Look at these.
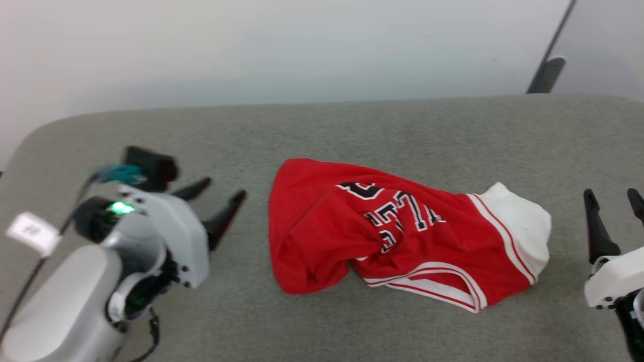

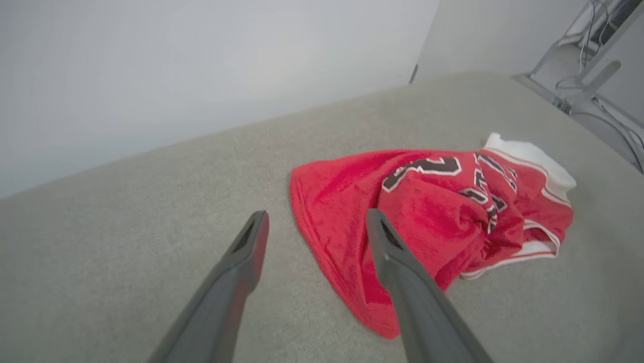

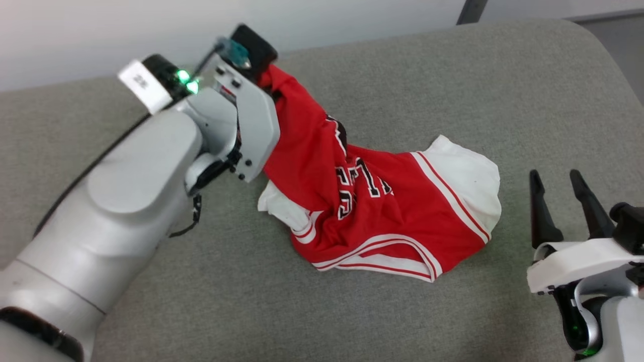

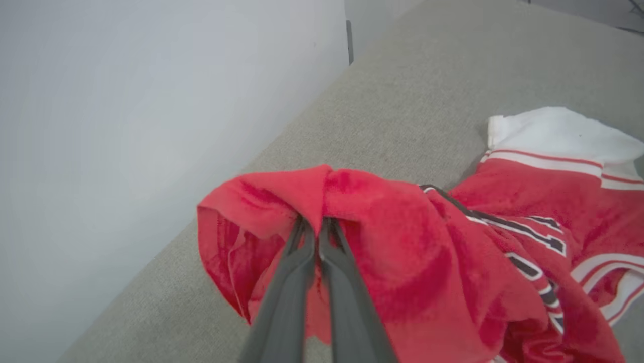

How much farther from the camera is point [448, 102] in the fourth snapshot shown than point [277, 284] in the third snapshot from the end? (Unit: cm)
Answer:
7.0 centimeters
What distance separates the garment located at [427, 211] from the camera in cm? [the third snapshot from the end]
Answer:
23.4 centimeters
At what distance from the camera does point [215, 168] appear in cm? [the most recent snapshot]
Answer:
42.4 centimeters
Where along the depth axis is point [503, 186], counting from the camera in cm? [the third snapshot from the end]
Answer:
25.2 centimeters
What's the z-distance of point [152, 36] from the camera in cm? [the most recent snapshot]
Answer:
26.3 centimeters
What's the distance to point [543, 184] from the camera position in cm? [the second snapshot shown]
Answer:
30.8 centimeters
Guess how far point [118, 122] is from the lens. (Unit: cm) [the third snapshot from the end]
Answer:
41.1 centimeters
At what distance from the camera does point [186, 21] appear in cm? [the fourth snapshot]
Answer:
27.8 centimeters
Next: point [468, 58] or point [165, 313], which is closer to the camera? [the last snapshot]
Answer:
Point [165, 313]
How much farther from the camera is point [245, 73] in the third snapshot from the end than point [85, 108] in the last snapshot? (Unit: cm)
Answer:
21.9 centimeters
